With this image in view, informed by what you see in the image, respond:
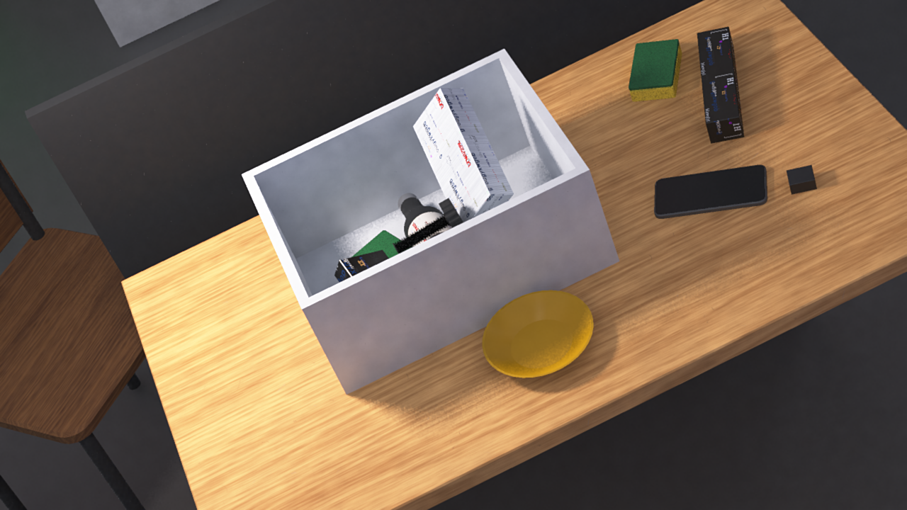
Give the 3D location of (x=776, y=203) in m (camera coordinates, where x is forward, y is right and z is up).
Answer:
(2.347, 0.424, 0.067)

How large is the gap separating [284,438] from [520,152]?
55.6 cm

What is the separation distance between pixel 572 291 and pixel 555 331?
72 millimetres

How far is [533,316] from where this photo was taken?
2323 millimetres

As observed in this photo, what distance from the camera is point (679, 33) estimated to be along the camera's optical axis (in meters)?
2.645

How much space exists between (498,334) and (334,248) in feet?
1.111

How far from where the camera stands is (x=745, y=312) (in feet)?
7.325

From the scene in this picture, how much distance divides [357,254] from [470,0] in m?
0.472

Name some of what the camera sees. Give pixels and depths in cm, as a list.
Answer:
- phone [711,191]: 238.5 cm
- block [801,179]: 233.8 cm

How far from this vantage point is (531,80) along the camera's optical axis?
2.820 meters

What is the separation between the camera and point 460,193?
234.9 centimetres

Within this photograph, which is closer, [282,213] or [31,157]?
[282,213]

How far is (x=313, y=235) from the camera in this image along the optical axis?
252.8cm

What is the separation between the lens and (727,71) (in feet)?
8.185

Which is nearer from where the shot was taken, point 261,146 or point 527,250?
point 527,250

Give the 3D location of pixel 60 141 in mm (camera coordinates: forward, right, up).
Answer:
(2591, -570, 165)

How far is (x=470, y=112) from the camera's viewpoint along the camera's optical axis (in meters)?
2.375

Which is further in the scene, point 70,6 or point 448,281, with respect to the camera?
point 70,6
